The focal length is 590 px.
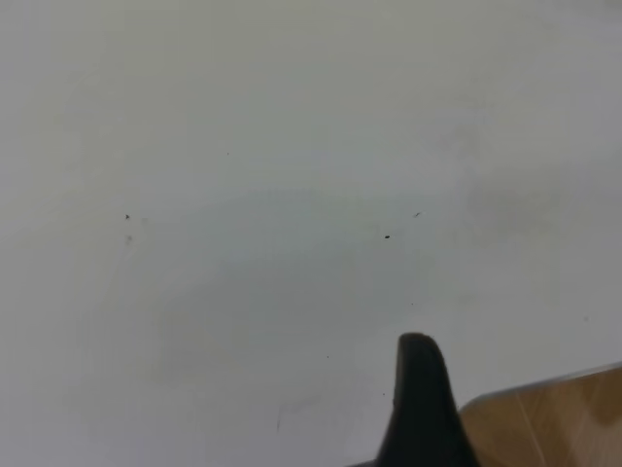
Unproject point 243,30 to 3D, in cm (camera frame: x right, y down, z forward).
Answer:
(-7.1, -20.0, 57.1)

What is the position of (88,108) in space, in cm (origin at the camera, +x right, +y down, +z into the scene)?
(-20.5, -11.9, 54.0)

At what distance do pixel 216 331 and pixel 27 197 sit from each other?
0.204m

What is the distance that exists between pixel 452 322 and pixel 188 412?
200 millimetres

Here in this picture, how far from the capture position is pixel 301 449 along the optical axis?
0.406 m

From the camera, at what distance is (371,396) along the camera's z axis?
1.376 feet

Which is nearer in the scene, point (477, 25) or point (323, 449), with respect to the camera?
point (323, 449)

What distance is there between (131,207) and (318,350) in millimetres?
197

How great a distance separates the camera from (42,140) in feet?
1.727

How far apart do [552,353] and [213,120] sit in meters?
0.335

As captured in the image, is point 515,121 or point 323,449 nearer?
point 323,449

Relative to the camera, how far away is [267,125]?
523 millimetres

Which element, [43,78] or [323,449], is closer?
[323,449]

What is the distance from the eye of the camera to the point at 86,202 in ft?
1.631

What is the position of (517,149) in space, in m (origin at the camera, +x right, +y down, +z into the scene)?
(0.167, -0.077, 0.501)

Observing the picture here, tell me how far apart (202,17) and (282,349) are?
340 millimetres

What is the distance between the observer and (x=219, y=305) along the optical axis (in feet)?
1.488

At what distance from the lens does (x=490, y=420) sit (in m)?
0.410

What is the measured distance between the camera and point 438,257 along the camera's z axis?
46.3 centimetres

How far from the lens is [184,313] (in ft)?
1.482

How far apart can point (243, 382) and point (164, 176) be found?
190 millimetres
